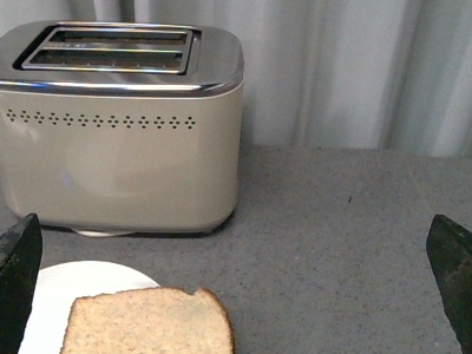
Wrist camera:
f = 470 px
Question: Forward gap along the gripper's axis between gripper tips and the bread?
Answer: 0.149 m

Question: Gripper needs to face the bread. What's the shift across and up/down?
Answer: Left: 0.035 m, down: 0.257 m

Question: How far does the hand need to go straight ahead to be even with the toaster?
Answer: 0.281 m

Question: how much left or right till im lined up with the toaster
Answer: Left: 0.077 m

